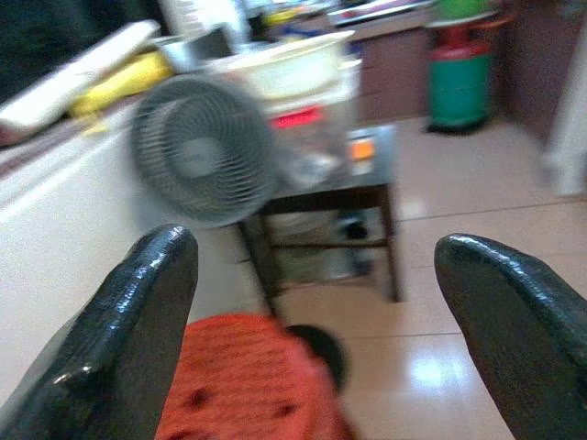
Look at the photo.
**Question:** In terms of distance to the camera, which is greater: the round fan @ (x=203, y=142) or the red stool @ (x=249, y=380)?
**Answer:** The round fan.

**Question:** Before I do anything, I need to know how wide the round fan @ (x=203, y=142) is.
**Answer:** Approx. 23.7 cm.

**Question:** Distance between the red stool @ (x=249, y=380) and the round fan @ (x=203, y=142) please
**Answer:** Approx. 34.1 cm.

